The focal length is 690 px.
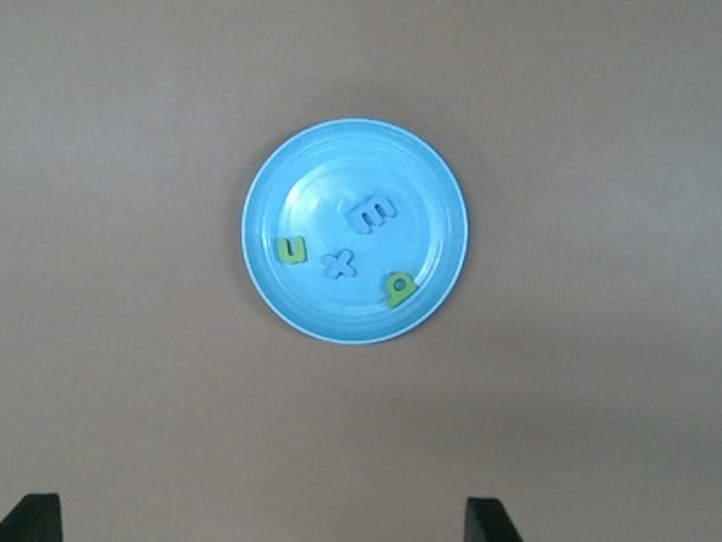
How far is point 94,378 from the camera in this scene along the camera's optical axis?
63.2 cm

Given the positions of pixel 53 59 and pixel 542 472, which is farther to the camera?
pixel 542 472

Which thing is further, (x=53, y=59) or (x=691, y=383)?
(x=691, y=383)

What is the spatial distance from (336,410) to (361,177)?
0.218 m

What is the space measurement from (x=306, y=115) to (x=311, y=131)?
3.1cm

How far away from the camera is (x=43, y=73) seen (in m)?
0.610

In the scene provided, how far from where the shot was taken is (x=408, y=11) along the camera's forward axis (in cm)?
62.1

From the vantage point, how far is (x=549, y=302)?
646mm

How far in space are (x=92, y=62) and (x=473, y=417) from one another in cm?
48.3

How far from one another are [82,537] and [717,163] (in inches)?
27.25

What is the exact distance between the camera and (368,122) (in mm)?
601

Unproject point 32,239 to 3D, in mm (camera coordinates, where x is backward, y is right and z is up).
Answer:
(-620, -309, 30)

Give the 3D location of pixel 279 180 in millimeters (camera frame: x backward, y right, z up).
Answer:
(-613, -74, 81)

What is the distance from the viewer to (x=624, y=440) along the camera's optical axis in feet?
2.158

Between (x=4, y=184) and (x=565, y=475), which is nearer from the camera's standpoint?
(x=4, y=184)

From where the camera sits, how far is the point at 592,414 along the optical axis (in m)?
0.655

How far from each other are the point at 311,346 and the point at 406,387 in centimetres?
9.7

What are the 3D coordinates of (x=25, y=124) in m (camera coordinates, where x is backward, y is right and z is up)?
(-0.612, -0.312, 0.136)

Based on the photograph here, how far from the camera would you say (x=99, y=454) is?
63.7 centimetres

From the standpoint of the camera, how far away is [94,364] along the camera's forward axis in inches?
24.84

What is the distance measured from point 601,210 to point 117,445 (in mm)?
503
